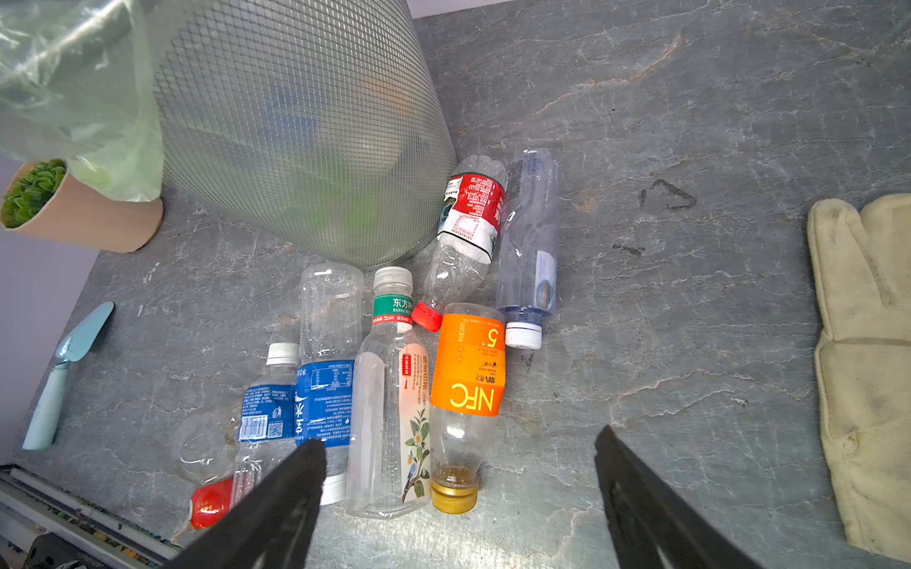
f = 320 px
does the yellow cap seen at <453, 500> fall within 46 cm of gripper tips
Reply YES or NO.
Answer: YES.
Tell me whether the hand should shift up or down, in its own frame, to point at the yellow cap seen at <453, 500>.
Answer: Down.
